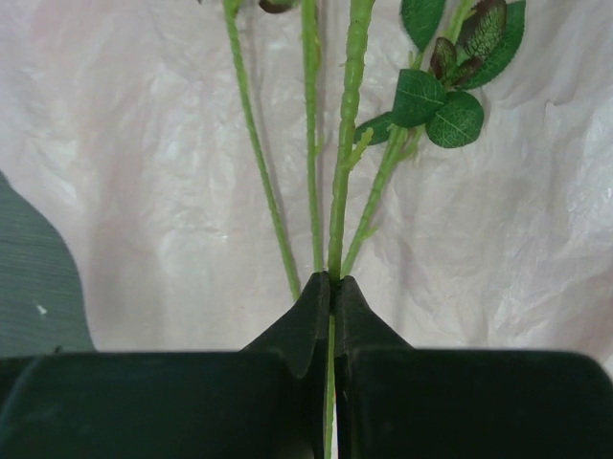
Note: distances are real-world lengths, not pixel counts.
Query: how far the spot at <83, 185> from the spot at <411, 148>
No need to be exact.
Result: 271 millimeters
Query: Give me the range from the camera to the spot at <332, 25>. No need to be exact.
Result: 255 millimeters
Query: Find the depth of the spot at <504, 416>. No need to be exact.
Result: 30 millimeters
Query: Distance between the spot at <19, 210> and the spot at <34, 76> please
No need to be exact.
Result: 127 millimeters
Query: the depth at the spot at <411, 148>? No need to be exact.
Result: 240 millimeters
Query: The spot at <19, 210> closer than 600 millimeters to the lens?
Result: yes
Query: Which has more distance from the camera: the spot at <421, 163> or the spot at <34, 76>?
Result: the spot at <34, 76>
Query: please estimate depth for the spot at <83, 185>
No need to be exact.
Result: 356 millimeters
